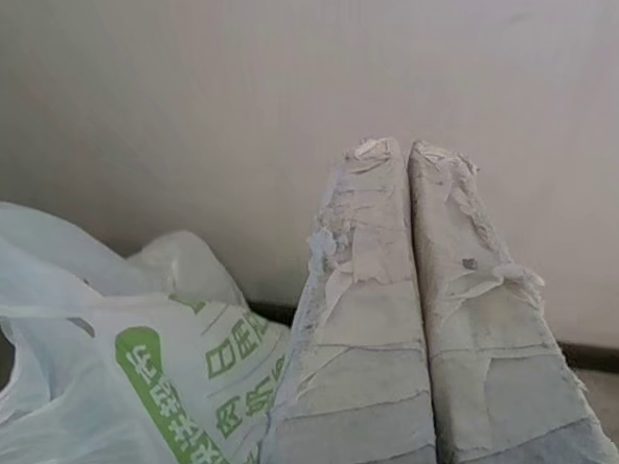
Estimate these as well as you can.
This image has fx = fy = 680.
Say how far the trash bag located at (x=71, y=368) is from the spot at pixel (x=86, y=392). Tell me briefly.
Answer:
I get 1.8 cm.
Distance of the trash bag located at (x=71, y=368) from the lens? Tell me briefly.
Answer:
Maybe 42.0 cm.
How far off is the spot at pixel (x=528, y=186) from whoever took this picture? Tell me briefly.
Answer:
About 52.6 cm from the camera.
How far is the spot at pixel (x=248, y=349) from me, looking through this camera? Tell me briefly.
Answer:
I'd say 51.9 cm.
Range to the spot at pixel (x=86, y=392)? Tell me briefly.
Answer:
Approximately 42.4 cm.
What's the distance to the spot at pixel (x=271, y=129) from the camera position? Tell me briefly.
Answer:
The camera is 52.7 cm from the spot at pixel (x=271, y=129).
